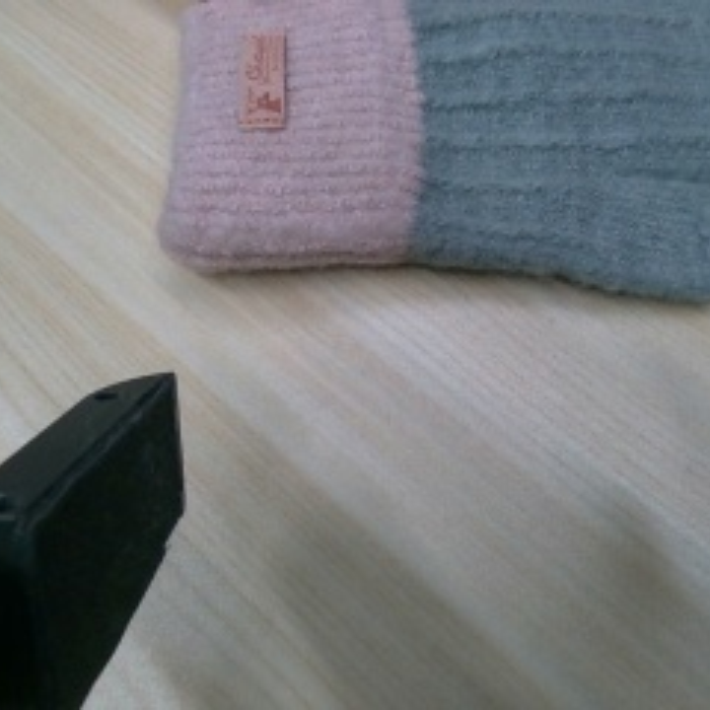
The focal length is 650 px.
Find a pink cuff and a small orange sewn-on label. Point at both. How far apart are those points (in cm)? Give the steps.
Pink cuff: at (297, 173), depth ≈ 13.5 cm
Small orange sewn-on label: at (264, 81), depth ≈ 14.3 cm
Offset in the image plane ≈ 2.5 cm
Depth offset = 14.3 - 13.5 = 0.8 cm
Distance = sqrt(offset in the image plane^2 + depth offset^2) = sqrt(2.5^2 + 0.8^2) = 2.6 cm
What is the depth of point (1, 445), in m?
0.13
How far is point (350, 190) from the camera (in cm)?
13.4
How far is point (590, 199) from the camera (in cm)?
13.7
